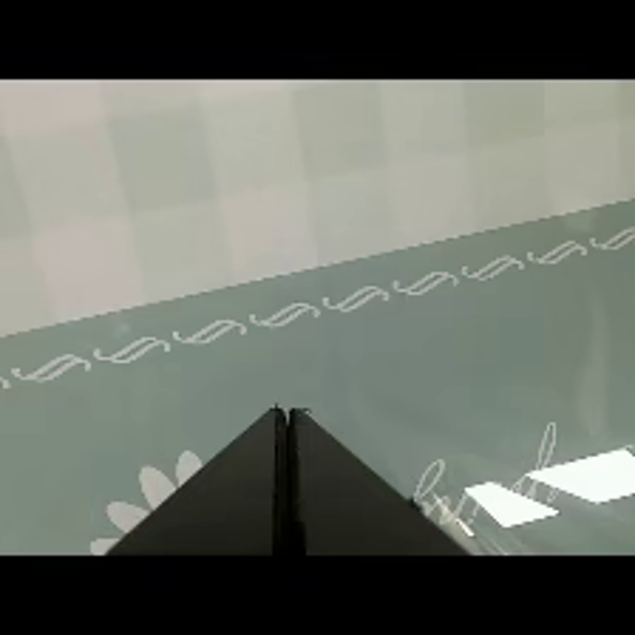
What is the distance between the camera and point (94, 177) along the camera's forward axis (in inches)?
11.11

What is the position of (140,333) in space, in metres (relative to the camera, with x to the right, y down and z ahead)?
(-0.069, 0.002, 0.300)

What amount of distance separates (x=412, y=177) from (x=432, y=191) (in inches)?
0.47

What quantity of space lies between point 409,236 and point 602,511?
0.639ft

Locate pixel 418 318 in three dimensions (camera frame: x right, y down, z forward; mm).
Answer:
(59, -5, 329)

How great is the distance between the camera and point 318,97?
29.6 centimetres

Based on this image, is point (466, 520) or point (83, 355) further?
point (466, 520)

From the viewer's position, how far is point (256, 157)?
0.969ft

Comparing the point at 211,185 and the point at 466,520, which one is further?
the point at 466,520

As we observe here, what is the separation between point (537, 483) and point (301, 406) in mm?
140

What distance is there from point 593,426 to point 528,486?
0.05 m

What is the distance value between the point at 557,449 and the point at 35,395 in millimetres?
263

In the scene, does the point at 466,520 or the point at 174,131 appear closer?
the point at 174,131

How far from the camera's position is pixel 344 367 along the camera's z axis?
326 millimetres

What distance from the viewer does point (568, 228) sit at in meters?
0.34

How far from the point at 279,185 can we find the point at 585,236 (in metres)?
0.16

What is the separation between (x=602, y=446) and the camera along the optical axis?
36.8 cm

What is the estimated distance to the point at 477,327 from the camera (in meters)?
0.34

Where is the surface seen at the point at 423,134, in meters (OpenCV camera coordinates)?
(0.058, -0.088, 0.310)

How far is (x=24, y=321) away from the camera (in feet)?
0.95

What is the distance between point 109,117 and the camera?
278 millimetres
